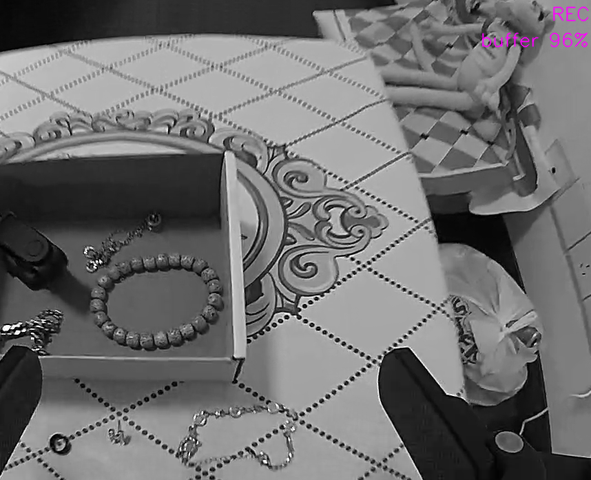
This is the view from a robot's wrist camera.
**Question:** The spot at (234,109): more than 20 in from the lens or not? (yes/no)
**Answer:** no

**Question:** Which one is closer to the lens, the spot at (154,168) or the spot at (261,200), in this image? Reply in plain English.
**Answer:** It's the spot at (154,168).

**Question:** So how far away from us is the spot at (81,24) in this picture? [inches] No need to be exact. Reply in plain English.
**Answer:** Approximately 41 in.

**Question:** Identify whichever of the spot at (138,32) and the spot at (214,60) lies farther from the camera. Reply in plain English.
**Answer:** I think the spot at (138,32).

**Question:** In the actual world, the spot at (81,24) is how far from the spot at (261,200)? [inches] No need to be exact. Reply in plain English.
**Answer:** About 45 in.

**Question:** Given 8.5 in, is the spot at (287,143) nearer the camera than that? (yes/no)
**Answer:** no

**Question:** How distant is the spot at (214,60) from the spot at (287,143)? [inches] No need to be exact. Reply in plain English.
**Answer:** Roughly 5 in.

